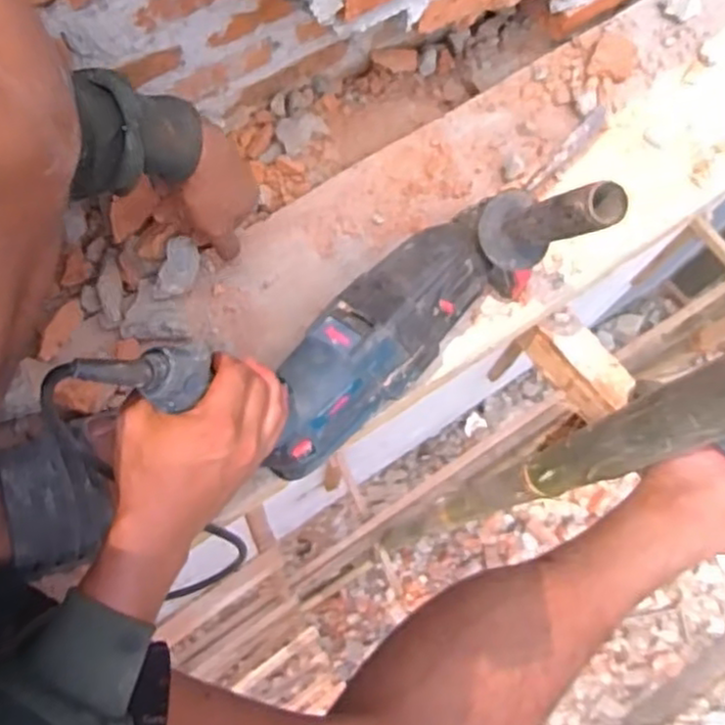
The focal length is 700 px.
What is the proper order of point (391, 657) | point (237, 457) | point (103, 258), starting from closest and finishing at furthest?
point (237, 457) < point (391, 657) < point (103, 258)

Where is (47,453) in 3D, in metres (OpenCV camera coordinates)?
(-0.249, 0.071, 0.537)

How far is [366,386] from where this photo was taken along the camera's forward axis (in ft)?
1.841

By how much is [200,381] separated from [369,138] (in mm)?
421

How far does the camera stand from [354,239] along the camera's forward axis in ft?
2.216

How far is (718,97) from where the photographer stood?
0.748 meters

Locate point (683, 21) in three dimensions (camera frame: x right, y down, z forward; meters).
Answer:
(0.345, -0.371, 0.768)

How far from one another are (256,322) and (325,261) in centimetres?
9.0

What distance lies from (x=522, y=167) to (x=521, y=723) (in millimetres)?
484

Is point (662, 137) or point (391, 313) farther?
point (662, 137)

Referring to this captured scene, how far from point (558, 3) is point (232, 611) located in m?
1.985

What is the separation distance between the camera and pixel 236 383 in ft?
1.469

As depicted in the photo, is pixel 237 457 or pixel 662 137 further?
pixel 662 137

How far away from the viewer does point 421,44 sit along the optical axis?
79.9 cm

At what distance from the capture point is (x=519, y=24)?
802mm

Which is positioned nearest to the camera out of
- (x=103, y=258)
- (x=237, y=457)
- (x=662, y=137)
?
(x=237, y=457)

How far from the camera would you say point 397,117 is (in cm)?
76.9

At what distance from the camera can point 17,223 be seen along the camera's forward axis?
11.09 inches

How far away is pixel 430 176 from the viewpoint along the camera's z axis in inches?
27.56

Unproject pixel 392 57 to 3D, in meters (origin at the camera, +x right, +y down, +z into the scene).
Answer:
(0.032, -0.347, 0.782)

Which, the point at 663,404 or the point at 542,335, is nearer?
the point at 663,404

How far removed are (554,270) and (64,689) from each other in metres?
0.524

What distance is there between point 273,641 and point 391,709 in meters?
2.277
